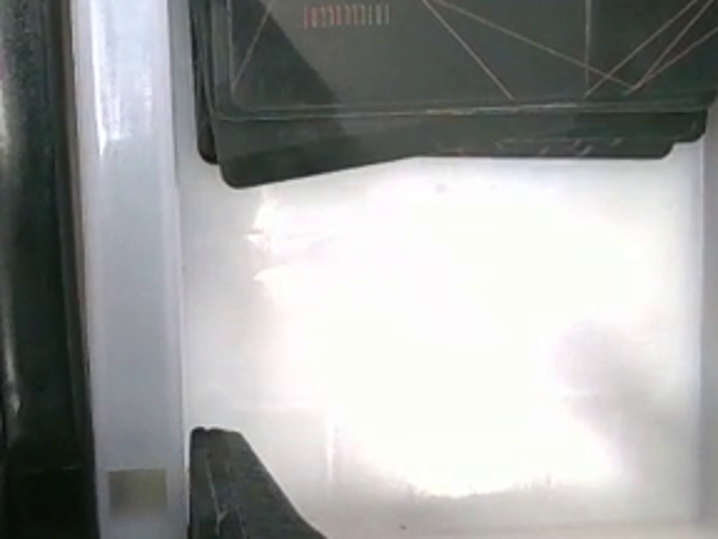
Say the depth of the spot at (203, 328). 20 centimeters.
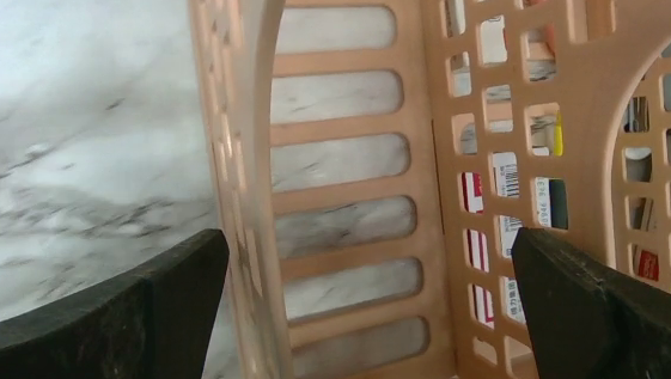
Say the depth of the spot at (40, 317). 9 centimeters.
